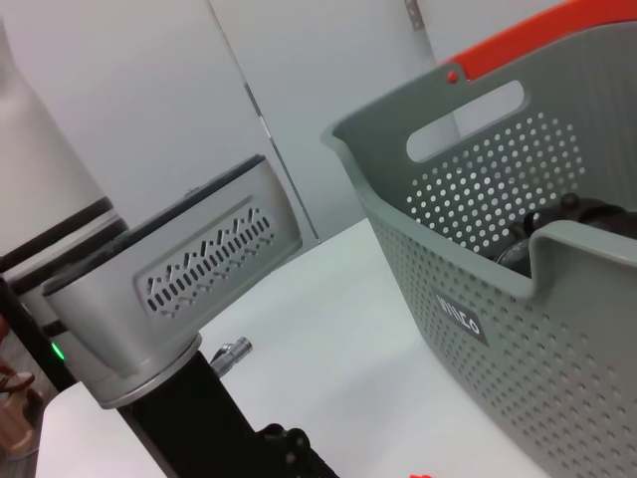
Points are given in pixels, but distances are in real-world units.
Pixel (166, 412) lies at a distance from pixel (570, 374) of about 17 cm.
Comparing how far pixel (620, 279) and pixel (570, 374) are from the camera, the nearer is pixel (620, 279).
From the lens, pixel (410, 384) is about 45 cm away.
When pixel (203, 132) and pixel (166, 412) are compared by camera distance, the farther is pixel (203, 132).
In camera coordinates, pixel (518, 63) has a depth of 49 cm.
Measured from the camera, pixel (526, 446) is 35 cm away.
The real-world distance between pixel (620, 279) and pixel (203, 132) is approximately 64 cm.
